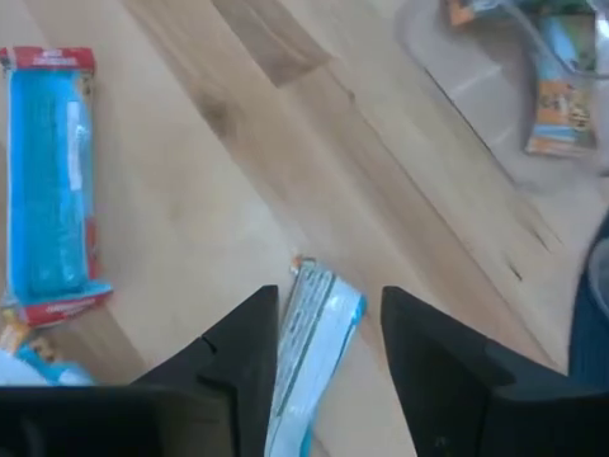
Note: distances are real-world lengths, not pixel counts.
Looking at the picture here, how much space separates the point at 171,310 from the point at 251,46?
0.151 metres

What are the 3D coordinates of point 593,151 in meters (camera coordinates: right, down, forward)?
(0.175, -0.046, 0.253)

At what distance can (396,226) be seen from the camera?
22.2 centimetres

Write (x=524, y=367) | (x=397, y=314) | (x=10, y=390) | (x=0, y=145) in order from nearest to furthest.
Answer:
(x=10, y=390) < (x=524, y=367) < (x=397, y=314) < (x=0, y=145)

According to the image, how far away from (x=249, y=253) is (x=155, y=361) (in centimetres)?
6.5

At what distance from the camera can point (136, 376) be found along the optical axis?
0.177 meters

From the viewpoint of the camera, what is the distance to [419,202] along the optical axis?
0.229 meters

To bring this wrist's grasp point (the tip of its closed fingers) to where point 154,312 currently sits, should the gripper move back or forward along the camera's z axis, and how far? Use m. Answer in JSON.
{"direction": "forward", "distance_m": 0.076}

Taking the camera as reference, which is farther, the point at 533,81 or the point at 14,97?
the point at 533,81

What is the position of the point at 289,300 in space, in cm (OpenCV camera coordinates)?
(-0.7, 3.5, 19.9)

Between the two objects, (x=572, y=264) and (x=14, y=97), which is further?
(x=572, y=264)

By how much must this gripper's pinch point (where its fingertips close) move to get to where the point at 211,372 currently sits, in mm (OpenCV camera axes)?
(-21, 2, -48)

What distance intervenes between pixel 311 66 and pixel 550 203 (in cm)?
16.2

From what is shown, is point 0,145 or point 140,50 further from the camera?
point 140,50

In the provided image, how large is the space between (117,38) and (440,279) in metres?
0.214

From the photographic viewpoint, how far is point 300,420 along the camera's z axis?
0.179 metres

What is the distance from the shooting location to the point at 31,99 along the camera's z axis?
18.3 cm

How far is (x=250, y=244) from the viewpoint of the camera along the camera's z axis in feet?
0.666

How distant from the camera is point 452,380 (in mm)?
69

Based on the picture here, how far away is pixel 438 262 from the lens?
22.2 cm

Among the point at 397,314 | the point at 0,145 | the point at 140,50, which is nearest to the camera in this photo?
the point at 397,314

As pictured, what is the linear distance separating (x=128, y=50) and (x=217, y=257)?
0.121 metres

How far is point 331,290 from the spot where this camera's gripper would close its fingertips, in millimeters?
85

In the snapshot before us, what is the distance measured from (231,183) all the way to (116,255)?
0.065 metres

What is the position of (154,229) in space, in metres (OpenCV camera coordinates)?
(-0.072, 0.000, 0.195)

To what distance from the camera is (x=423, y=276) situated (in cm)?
21.8

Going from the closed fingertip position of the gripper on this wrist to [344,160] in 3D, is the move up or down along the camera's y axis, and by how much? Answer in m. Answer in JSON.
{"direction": "up", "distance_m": 0.056}
